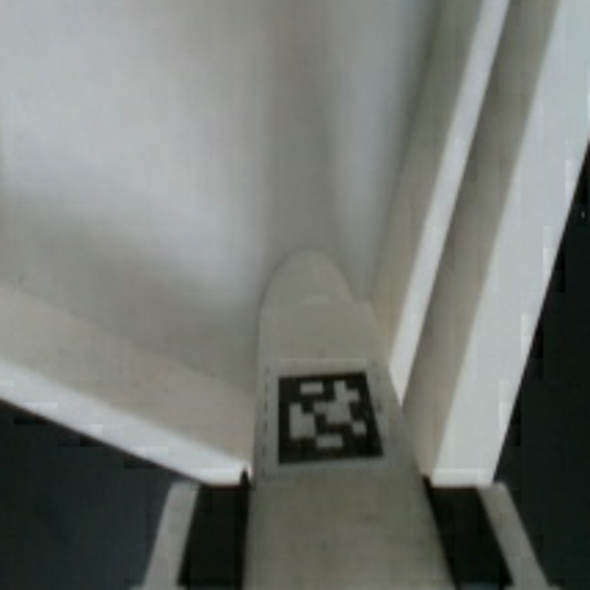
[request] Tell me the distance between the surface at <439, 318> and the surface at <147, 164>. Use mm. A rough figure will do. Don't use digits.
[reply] Ninety-eight millimetres
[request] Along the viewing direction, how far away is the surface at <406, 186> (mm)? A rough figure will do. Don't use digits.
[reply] One hundred forty-two millimetres
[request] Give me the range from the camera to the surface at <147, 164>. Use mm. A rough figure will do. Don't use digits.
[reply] One hundred thirty-seven millimetres
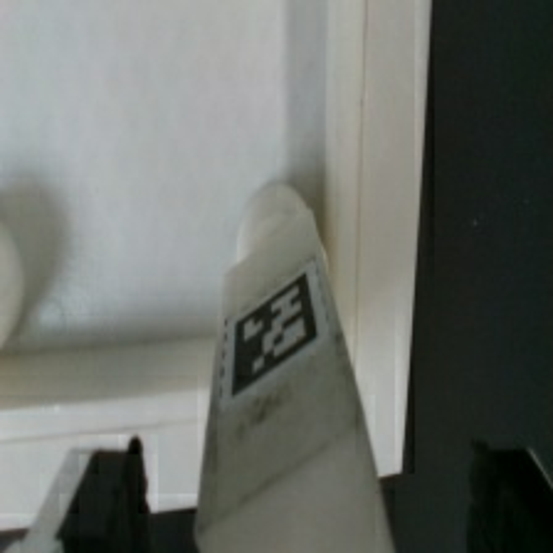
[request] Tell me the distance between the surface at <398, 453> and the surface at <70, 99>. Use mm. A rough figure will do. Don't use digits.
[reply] One hundred forty-five millimetres
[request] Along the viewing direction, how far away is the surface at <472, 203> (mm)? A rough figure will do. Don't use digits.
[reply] One hundred sixty-seven millimetres
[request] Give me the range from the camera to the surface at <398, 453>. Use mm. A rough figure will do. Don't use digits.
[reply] One hundred fifty-three millimetres
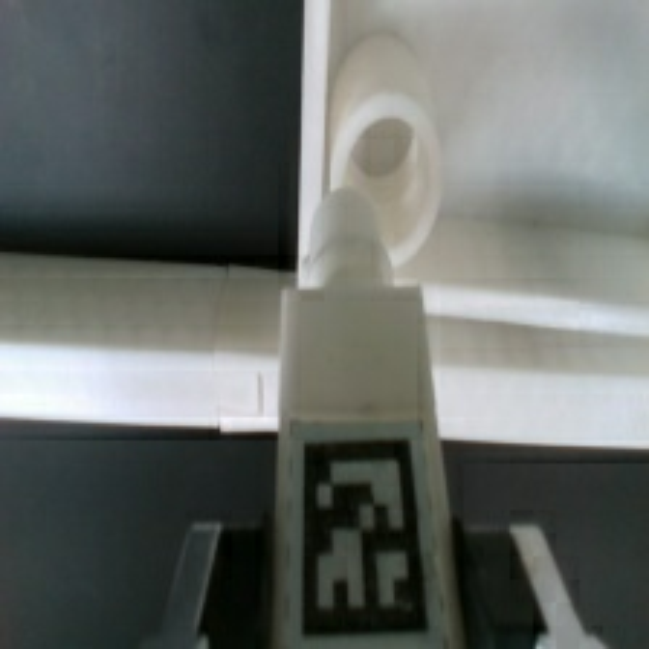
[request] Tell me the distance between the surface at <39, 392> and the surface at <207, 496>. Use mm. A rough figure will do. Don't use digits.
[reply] Eighty-seven millimetres
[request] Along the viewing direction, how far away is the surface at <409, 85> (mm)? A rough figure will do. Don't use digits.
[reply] One hundred thirty-one millimetres
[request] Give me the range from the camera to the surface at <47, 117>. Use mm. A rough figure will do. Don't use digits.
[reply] One hundred fifty-nine millimetres
